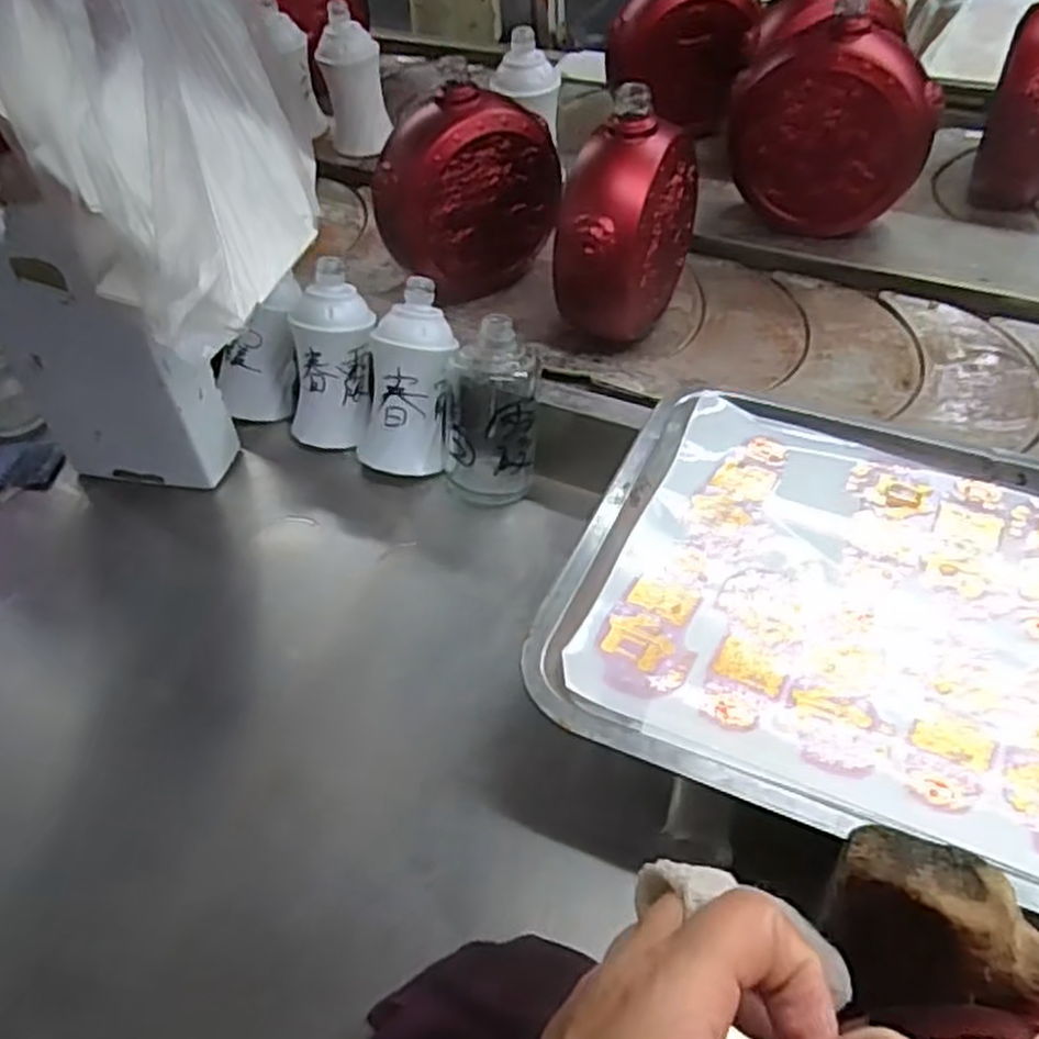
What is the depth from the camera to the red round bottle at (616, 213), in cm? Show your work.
Edge pixels: (647, 87), (591, 339)
Real size across the line of sight ≈ 17.1 cm
Apparent size = √((647 - 591)² + (339 - 87)²) = 258 px
Focal length ≈ 850 px
Depth = focal length × real size / apparent size = 850 × 17.1 / 258 = 56.3 cm
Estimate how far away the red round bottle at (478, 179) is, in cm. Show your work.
Edge pixels: (463, 80), (463, 303)
Real size across the line of sight ≈ 16.0 cm
Apparent size = 303 - 80 = 223 px
Depth = focal length × real size / apparent size = 850 × 16.0 / 223 = 61.0 cm
